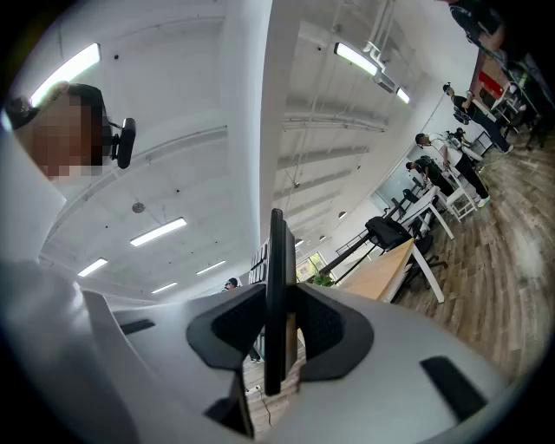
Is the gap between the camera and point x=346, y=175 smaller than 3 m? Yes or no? no
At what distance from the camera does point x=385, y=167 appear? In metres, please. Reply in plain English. The range from the camera to point x=385, y=167 is 5.048 m.
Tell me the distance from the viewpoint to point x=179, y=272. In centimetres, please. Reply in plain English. The camera sees point x=179, y=272 at a depth of 500.6 cm.
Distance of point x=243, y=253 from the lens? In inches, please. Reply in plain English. Point x=243, y=253 lies at roughly 247.1 in from the camera.
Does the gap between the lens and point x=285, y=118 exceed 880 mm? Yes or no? yes
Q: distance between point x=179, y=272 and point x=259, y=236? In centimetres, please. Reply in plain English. Measured point to point, point x=179, y=272 and point x=259, y=236 are 530.4 cm apart.
